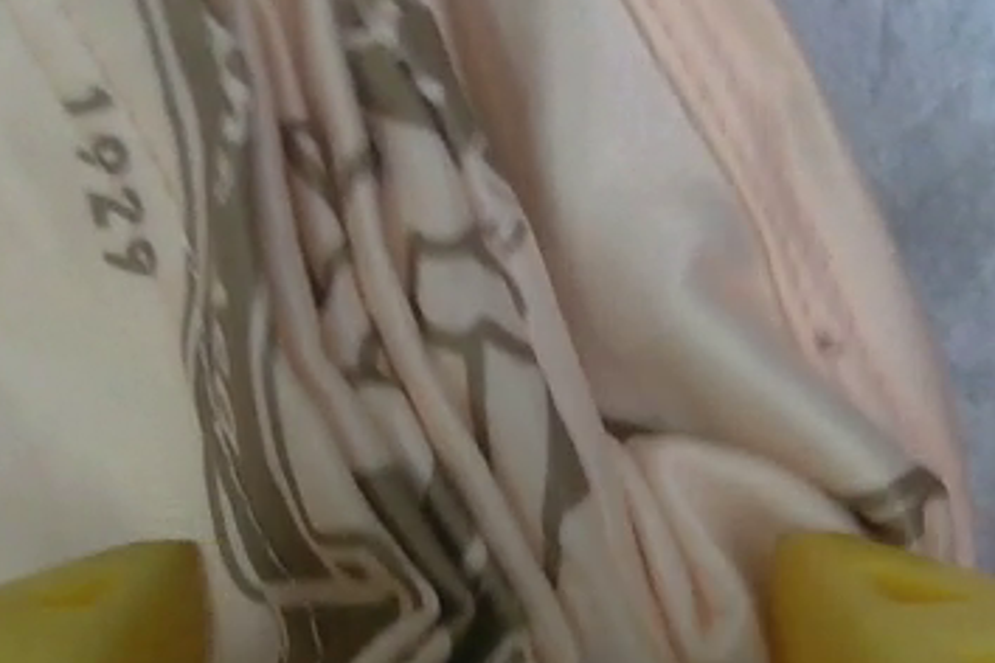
what's the in-plane offset to the cloth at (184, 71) from the tool tip's line
Left: 2.9 centimetres, up: 3.6 centimetres.
Guess how far the cloth is from the lens.
10.7 centimetres.
